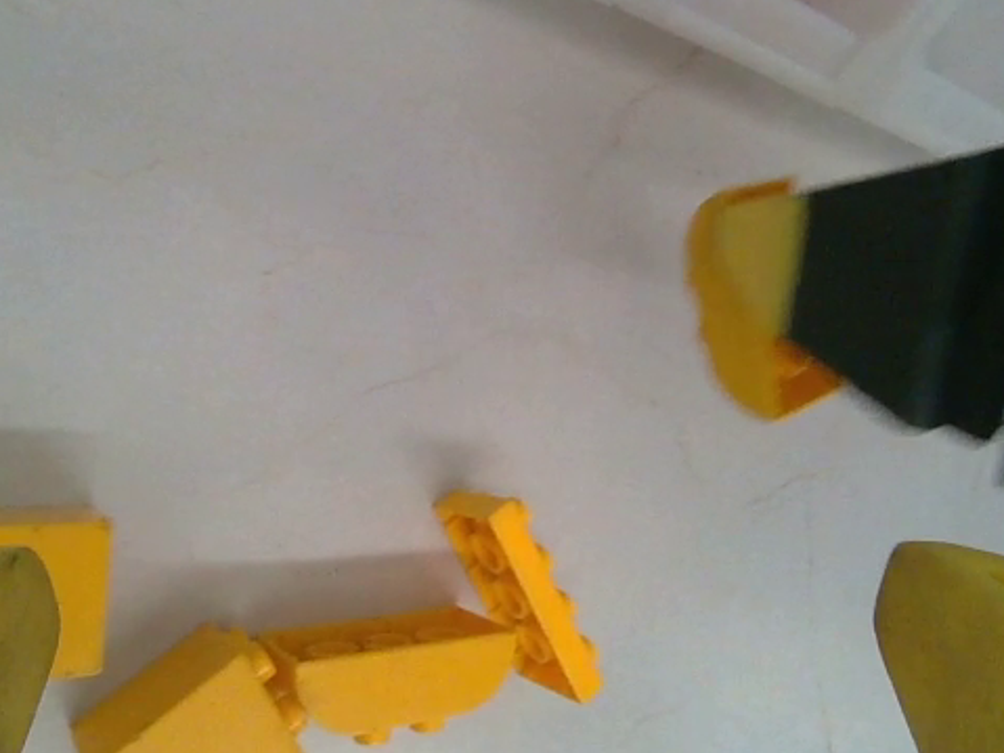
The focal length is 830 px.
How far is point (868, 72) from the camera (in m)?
0.325
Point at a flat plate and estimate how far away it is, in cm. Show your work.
Location: (522, 594)
Endpoints: (471, 491), (576, 701)
Apparent size = √((576 - 471)² + (701 - 491)²) = 235 px
Actual size ≈ 6.6 cm
Distance from the camera = focal length · actual size / apparent size = 830 · 6.6 / 235 = 23.3 cm
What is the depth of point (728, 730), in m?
0.301
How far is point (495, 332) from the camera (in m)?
0.270
